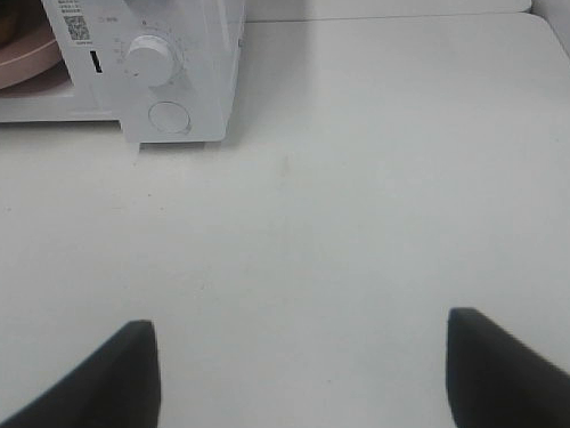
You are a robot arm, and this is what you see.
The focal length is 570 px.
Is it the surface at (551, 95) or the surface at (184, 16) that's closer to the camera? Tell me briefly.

The surface at (184, 16) is in front.

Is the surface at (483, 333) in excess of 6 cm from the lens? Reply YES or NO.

YES

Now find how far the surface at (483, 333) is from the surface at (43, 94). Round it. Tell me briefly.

Somewhere around 51 cm.

